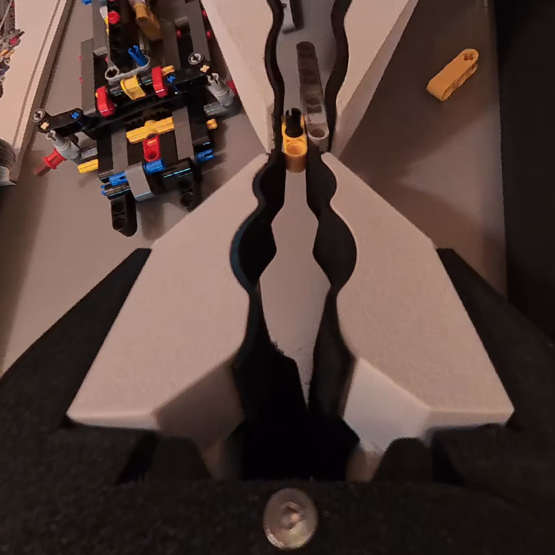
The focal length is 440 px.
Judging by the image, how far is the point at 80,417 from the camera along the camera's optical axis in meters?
0.069

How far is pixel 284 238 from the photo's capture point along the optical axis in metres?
0.182

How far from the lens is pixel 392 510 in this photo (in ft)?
0.179

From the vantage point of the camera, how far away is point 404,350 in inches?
2.98

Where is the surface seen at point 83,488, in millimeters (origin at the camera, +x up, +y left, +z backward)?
(-25, 24, -62)

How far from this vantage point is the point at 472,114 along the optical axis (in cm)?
16.6

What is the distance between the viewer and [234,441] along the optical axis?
0.170 m

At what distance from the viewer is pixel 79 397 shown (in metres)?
0.072

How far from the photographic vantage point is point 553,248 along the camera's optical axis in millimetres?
131

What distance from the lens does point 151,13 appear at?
21.5 centimetres
